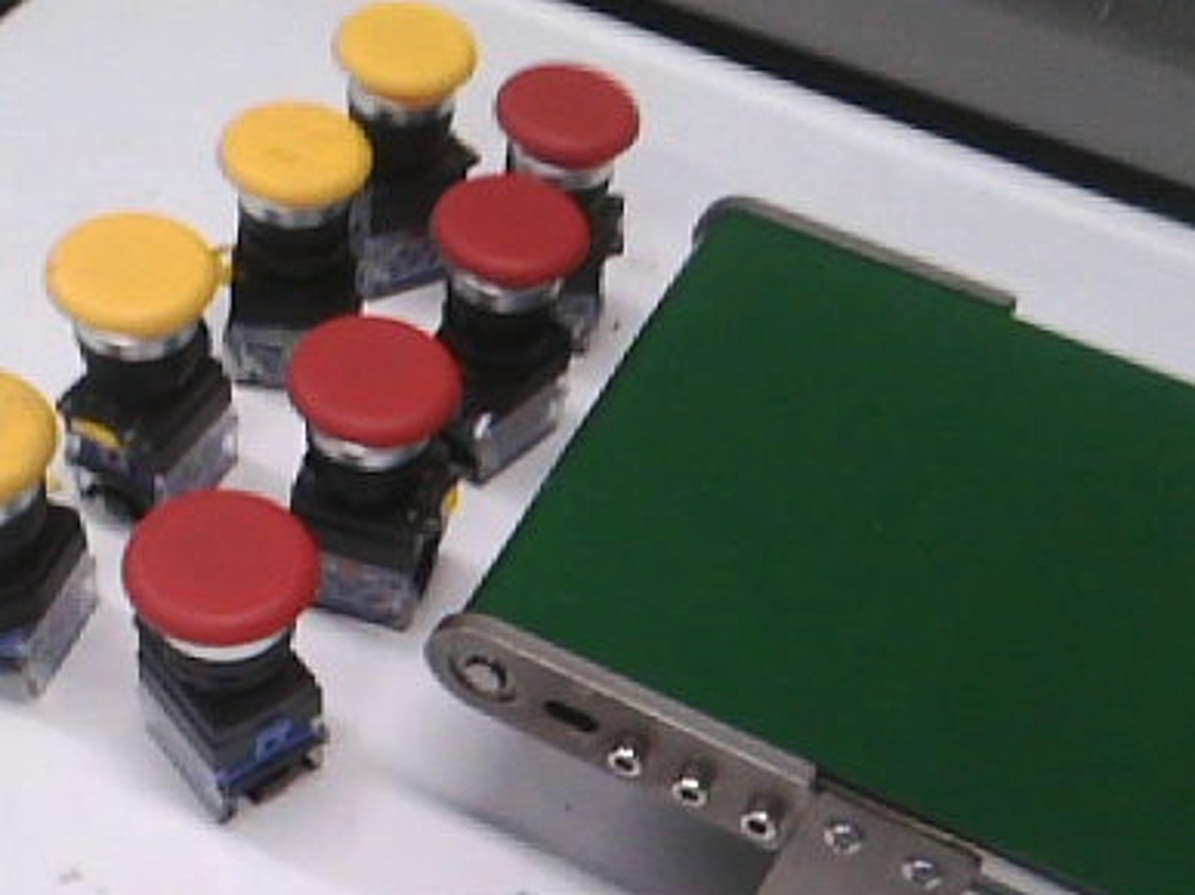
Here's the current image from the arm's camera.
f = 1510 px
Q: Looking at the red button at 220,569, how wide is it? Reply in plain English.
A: It's about 1.5 inches across.
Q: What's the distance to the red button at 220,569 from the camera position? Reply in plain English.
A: Approximately 11.7 inches.
